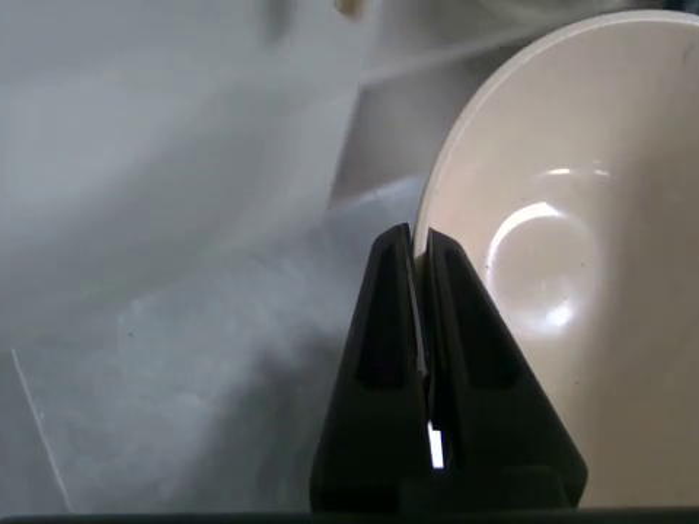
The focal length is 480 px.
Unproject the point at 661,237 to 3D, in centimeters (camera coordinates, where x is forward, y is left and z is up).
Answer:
(15.9, -11.0, 0.8)

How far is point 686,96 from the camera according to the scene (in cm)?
13.5

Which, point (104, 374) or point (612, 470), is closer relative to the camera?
point (612, 470)

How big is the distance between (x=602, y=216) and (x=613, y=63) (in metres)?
0.054

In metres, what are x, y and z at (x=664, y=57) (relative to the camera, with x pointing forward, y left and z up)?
(0.126, -0.088, 0.057)

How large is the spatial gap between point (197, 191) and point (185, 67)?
0.501 ft

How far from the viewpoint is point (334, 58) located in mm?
286

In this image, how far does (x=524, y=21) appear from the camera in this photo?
39.7 centimetres

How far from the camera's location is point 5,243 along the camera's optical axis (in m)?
0.334

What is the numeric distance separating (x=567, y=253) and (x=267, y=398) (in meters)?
0.601

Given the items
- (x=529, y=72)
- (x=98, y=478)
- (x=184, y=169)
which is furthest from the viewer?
(x=98, y=478)

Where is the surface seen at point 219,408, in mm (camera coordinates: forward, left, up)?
(682, 182, -207)

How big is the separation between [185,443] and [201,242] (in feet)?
1.041

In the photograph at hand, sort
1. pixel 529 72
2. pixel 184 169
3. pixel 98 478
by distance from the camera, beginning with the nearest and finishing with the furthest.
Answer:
pixel 529 72 → pixel 184 169 → pixel 98 478

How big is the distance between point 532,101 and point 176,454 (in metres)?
0.678

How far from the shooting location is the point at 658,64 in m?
0.128

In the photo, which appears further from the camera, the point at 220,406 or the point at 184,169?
the point at 220,406

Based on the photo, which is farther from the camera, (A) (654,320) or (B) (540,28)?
(B) (540,28)

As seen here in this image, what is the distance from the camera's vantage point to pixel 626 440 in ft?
0.489

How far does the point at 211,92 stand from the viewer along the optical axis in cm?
26.8

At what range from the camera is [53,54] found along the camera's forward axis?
20.0cm

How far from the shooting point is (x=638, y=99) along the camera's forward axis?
139mm

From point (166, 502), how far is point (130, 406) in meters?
0.139
